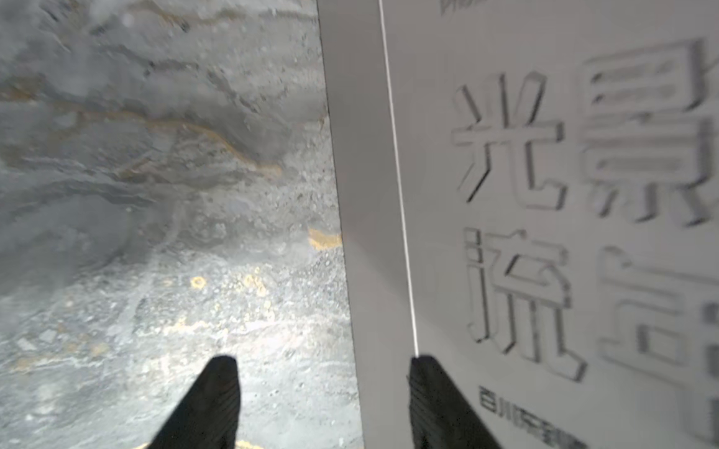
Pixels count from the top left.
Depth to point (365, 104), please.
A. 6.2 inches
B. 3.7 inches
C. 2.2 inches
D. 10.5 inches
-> A
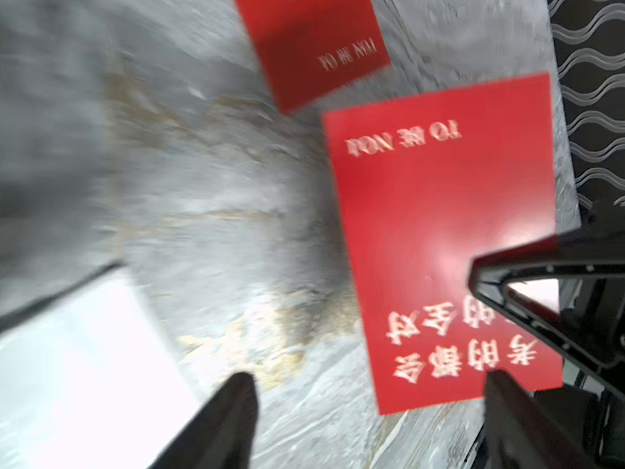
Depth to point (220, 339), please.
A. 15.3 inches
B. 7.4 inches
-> B
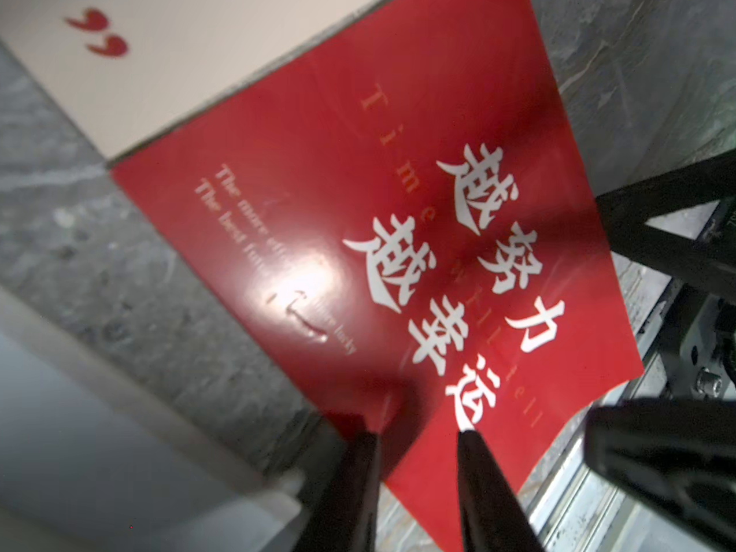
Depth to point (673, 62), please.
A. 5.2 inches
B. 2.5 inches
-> A
